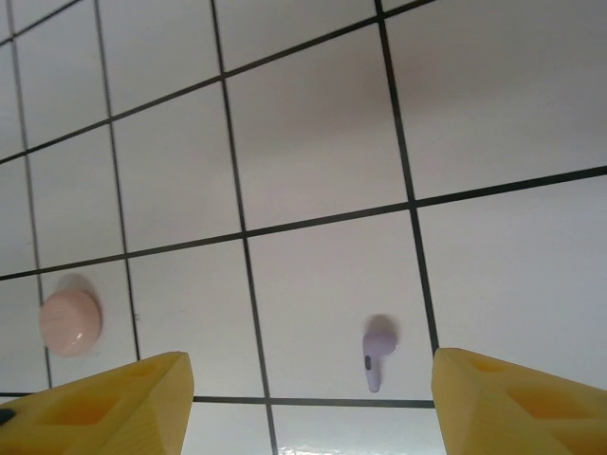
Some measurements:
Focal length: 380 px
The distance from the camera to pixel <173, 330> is 25.0 centimetres.
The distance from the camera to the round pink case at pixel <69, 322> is 26.3 centimetres.
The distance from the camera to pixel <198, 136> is 24.1 centimetres.
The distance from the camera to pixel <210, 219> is 23.8 centimetres.
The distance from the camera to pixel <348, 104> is 20.2 centimetres.
